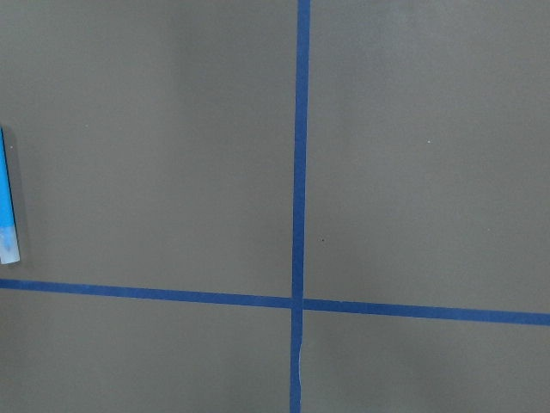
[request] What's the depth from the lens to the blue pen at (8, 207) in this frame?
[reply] 37.2 cm
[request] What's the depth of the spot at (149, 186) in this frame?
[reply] 35.4 cm
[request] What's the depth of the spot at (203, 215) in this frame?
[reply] 34.9 cm
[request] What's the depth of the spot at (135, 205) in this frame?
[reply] 35.9 cm
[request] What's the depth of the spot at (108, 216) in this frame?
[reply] 36.4 cm
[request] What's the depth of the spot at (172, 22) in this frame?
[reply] 33.1 cm
